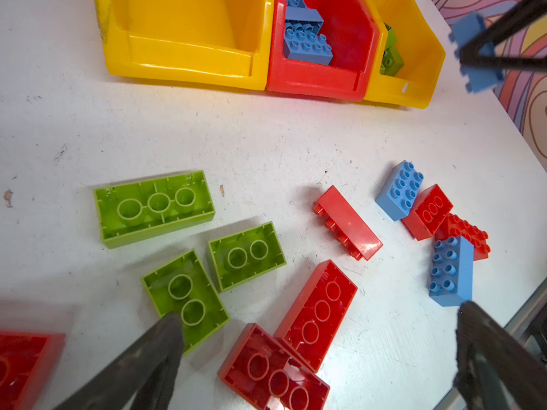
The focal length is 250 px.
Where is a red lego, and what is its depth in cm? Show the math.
Pixel: (305, 333)
Opposite edges: (296, 299), (339, 326)
Size in the image = √((339 − 296)² + (326 − 299)²) = 51 px
True size ≈ 3.6 cm
Depth = focal length × true size ÷ size in the image = 250 × 3.6 ÷ 51 = 17.6 cm
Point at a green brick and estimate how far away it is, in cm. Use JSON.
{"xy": [144, 209], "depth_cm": 15.6}
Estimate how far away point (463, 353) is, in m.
0.084
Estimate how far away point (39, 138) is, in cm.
16.4
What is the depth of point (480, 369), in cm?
7.8
